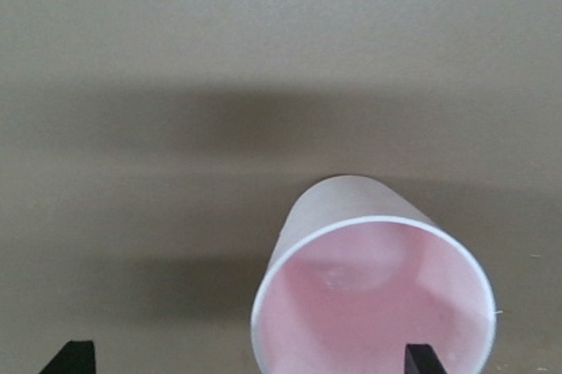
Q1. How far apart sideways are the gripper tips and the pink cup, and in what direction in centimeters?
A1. 4.8 centimetres right

